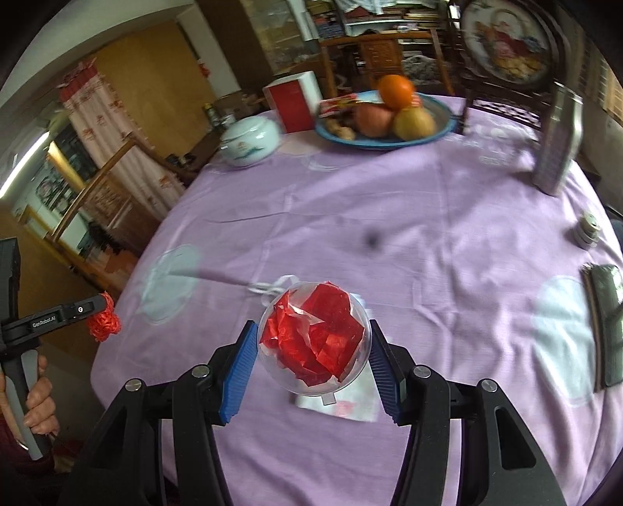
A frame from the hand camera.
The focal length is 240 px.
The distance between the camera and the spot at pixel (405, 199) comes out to 31.3 cm.
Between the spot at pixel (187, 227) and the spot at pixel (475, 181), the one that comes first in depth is the spot at pixel (475, 181).
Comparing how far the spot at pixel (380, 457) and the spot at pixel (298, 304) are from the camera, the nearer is the spot at pixel (298, 304).
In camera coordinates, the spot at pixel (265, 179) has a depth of 44.0 cm.
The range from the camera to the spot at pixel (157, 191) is 158.9 cm.
